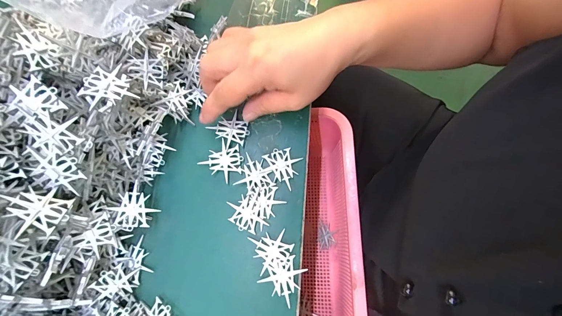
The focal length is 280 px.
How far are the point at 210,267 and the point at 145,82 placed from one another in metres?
0.174

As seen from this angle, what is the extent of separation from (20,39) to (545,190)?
0.332 m

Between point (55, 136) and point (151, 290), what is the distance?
5.88 inches

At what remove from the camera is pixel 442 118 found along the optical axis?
0.393 meters

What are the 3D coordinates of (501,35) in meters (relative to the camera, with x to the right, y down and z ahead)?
(0.199, -0.110, 0.254)

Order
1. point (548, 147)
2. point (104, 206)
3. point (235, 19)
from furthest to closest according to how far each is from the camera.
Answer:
1. point (235, 19)
2. point (104, 206)
3. point (548, 147)

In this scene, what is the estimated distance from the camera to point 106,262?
0.805 feet

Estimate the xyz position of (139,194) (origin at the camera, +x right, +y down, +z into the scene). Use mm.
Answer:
(-121, 32, 242)

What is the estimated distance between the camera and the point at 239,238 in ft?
0.832

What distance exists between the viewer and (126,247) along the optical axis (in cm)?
25.1

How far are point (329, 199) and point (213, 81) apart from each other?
0.777 feet

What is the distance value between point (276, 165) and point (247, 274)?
0.099m

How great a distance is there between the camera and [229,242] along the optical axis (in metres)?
0.255

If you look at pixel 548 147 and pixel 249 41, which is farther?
pixel 249 41

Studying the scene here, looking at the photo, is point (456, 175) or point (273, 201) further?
point (273, 201)

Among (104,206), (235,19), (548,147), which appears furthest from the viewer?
(235,19)

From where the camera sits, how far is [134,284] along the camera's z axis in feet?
0.806

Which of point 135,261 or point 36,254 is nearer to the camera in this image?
point 36,254

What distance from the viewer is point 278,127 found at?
0.278 metres

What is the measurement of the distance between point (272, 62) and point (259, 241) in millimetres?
151

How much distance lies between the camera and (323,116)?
35.1cm

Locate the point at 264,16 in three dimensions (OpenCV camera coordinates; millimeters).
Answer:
(-17, -151, 299)

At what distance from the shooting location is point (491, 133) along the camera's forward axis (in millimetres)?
173
